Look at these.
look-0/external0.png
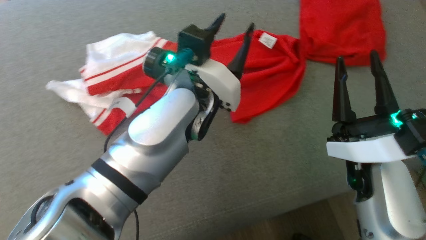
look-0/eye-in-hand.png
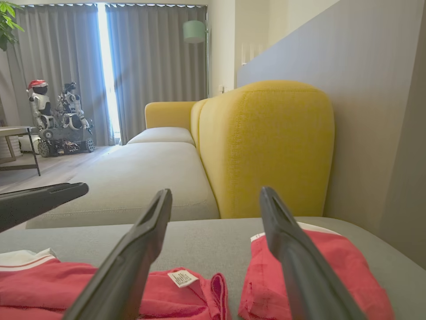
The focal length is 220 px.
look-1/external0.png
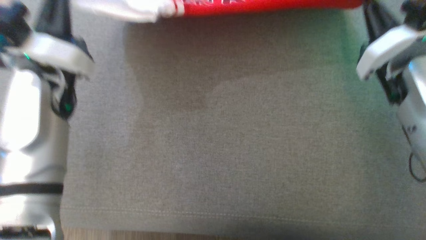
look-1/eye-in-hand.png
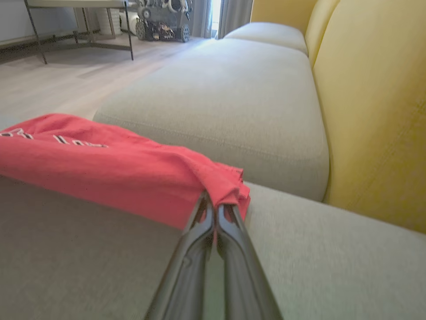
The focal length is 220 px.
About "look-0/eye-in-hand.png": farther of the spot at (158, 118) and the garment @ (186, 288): The spot at (158, 118)
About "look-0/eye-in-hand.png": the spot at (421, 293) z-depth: 10.3 inches
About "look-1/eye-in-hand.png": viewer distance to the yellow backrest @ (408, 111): 11.7 inches
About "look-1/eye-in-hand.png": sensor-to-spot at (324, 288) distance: 7.0 inches
